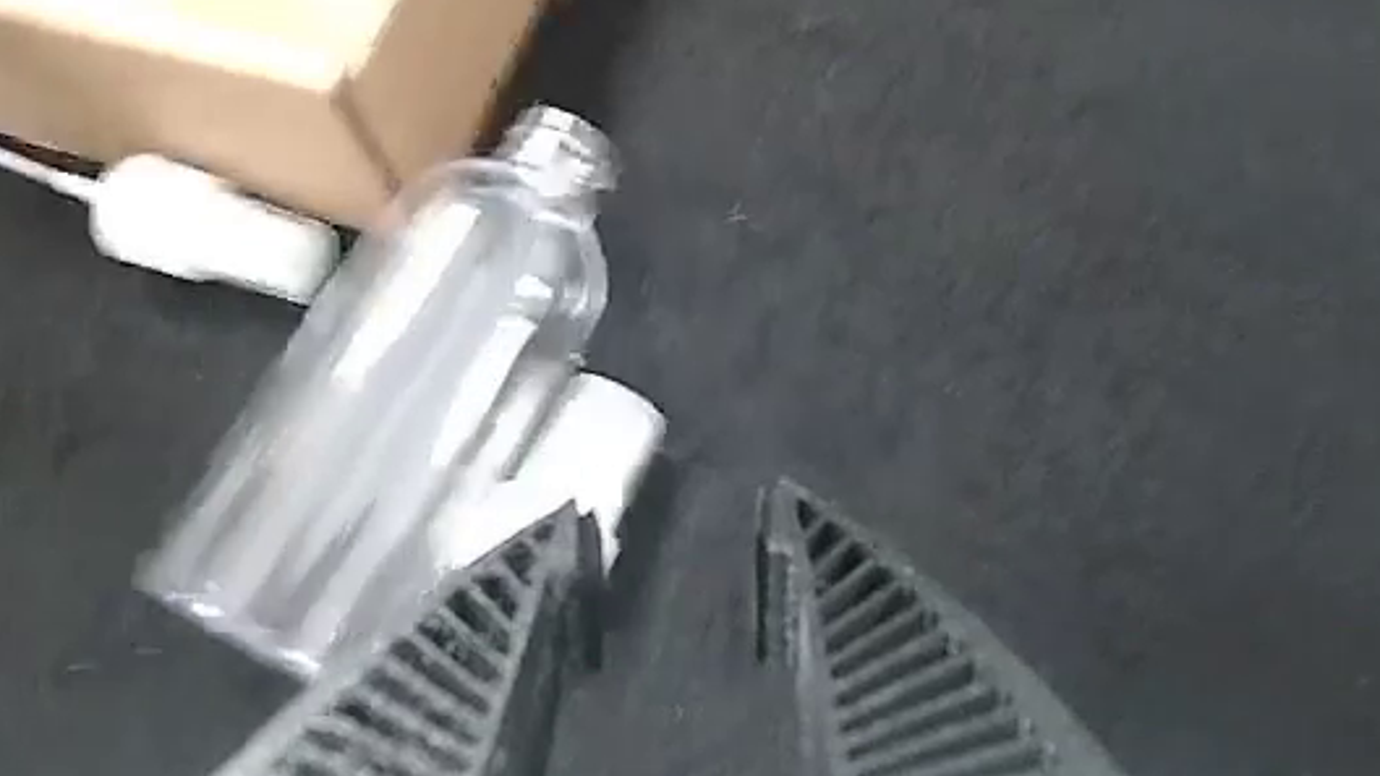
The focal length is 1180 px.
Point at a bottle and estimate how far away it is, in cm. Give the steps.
Position in the image: (424, 369)
Endpoints: (244, 646), (586, 127)
Size in pixels = sqrt((586 - 244)^2 + (646 - 127)^2) = 622 px
True size ≈ 10.0 cm
Depth = focal length * true size / size in pixels = 1180 * 10.0 / 622 = 19.0 cm
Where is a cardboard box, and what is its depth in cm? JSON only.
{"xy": [116, 56], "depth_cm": 19.8}
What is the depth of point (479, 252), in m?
0.196
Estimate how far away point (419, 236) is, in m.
0.196
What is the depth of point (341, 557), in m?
0.179
